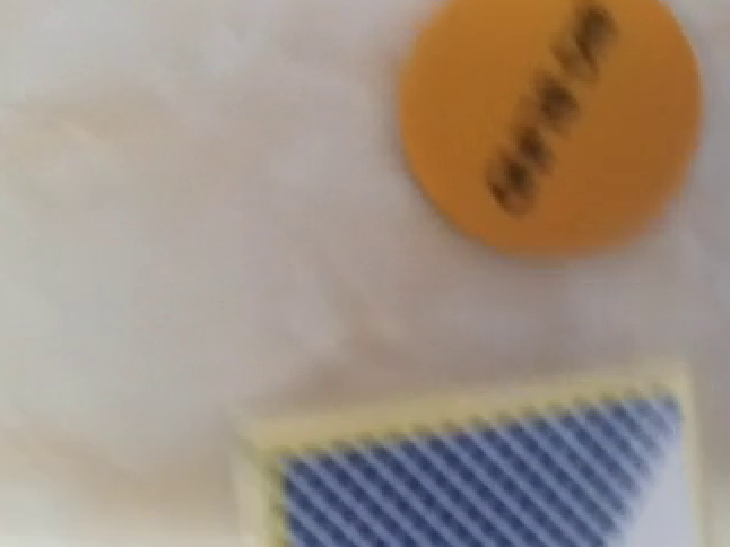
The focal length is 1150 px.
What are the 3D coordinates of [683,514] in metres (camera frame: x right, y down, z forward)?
(0.048, 0.037, 0.171)

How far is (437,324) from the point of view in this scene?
0.577ft

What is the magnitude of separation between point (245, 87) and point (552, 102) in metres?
0.047

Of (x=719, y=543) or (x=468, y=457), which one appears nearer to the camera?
(x=468, y=457)

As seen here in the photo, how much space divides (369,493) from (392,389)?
0.021m

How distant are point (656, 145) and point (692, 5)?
0.96 inches

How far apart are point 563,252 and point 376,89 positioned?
0.125ft

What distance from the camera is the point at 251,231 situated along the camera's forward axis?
17.2 cm

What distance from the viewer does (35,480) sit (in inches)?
6.69

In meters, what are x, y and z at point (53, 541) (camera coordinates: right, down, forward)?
(-0.047, 0.041, 0.171)

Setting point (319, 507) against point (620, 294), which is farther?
point (620, 294)

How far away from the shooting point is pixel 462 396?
0.175 metres

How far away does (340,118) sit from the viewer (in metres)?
0.173

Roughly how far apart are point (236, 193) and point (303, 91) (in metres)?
0.018

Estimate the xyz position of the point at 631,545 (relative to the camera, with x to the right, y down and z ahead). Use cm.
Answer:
(3.9, 4.0, 16.6)

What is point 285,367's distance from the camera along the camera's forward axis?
0.174 m

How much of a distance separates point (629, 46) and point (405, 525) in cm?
8.0

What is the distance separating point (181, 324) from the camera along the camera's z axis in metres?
0.172

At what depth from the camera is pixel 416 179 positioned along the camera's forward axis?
0.572 ft

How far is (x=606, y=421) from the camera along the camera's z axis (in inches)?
6.54
